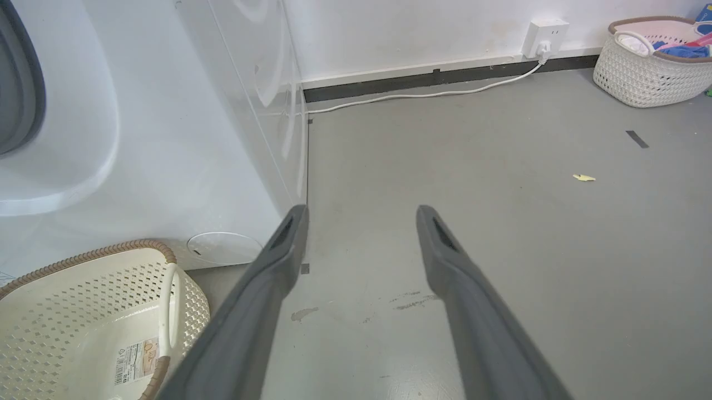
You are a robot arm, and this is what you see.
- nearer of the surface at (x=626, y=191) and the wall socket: surface at (x=626, y=191)
